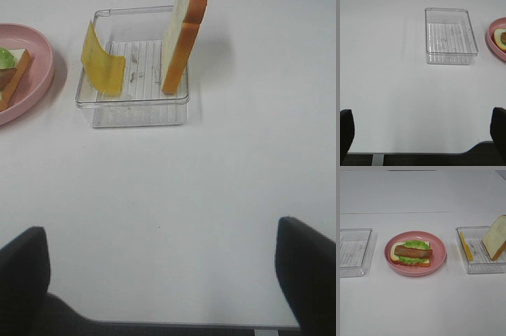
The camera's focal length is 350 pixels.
Say the depth of the cheese at 104,66.
48.6 centimeters
Estimate the distance from the camera to pixel 279,311.
31.5 centimeters
Find the distance between pixel 95,33 and the camera.
46.0 centimeters
Looking at this photo, what's the depth of pixel 162,156?
41.3 centimeters
